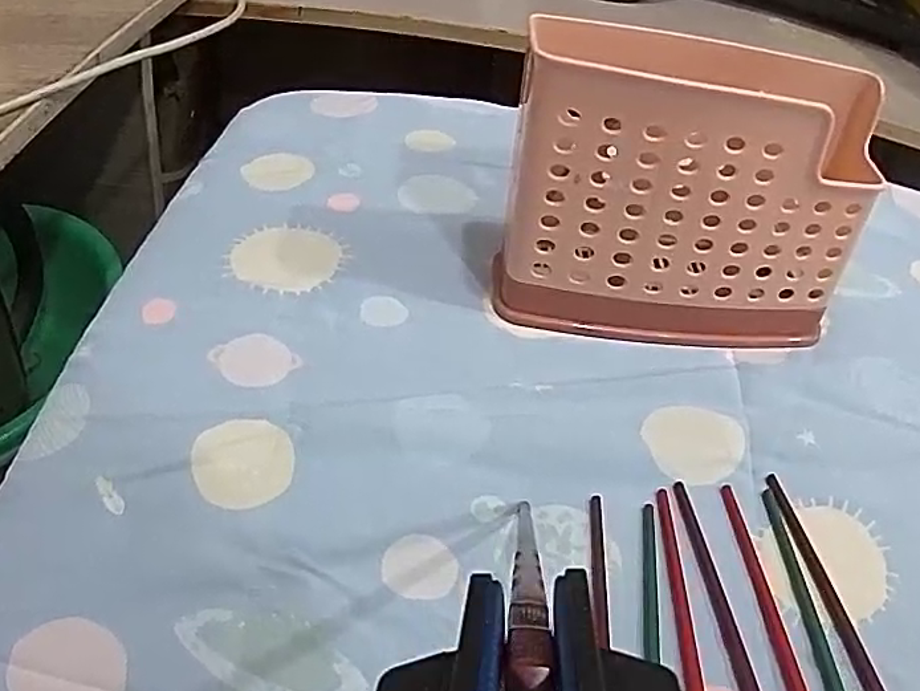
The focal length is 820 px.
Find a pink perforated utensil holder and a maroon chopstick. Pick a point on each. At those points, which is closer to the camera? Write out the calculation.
Pink perforated utensil holder: at (686, 200), depth ≈ 37.0 cm
Maroon chopstick: at (529, 625), depth ≈ 12.3 cm
Depths: 12.3 < 37.0
Closer to the camera: maroon chopstick
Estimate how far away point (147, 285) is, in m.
0.401
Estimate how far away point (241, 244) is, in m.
0.434
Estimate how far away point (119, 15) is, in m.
0.488
